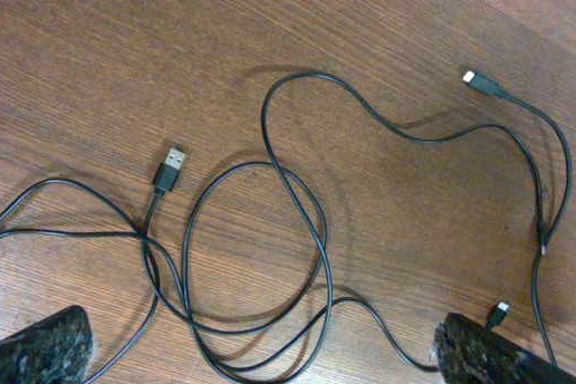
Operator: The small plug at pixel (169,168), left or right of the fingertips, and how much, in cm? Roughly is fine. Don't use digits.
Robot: Seven centimetres left
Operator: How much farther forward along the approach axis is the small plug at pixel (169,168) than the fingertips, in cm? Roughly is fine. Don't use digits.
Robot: Seventeen centimetres
